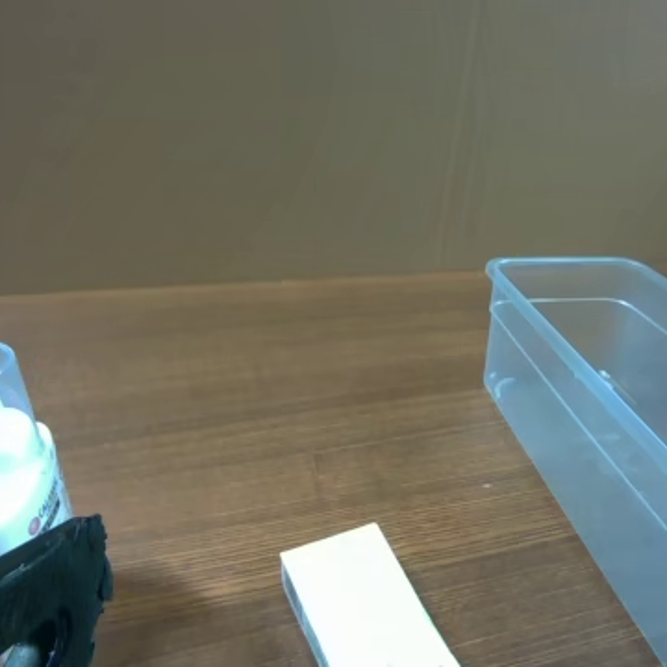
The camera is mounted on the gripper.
- side shift to align with the white bottle near x=6, y=501: 0.138 m to the left
- fingertips → the container near x=632, y=382: 0.422 m
- jaw tips to the white bottle near x=6, y=501 forward along the approach axis: 0.091 m
